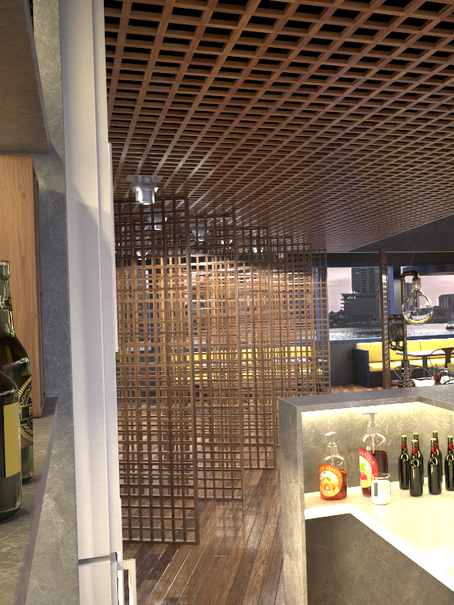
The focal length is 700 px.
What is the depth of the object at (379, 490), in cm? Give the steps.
Opposite edges: (381, 473), (381, 504)
Real size ≈ 14.1 cm
Apparent size = 504 - 473 = 31 px
Depth = focal length · real size / apparent size = 700 · 14.1 / 31 = 318.4 cm
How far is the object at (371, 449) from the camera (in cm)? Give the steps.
Opposite edges: (370, 412), (370, 495)
Real size ≈ 39.3 cm
Apparent size = 495 - 412 = 83 px
Depth = focal length · real size / apparent size = 700 · 39.3 / 83 = 331.4 cm
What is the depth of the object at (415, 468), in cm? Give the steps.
Opposite edges: (416, 439), (416, 496)
Real size ≈ 26.6 cm
Apparent size = 496 - 439 = 57 px
Depth = focal length · real size / apparent size = 700 · 26.6 / 57 = 326.7 cm
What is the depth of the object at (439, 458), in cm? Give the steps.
Opposite edges: (432, 432), (443, 478)
Real size ≈ 23.5 cm
Apparent size = √((443 - 432)² + (478 - 432)²) = 47 px
Depth = focal length · real size / apparent size = 700 · 23.5 / 47 = 350.0 cm
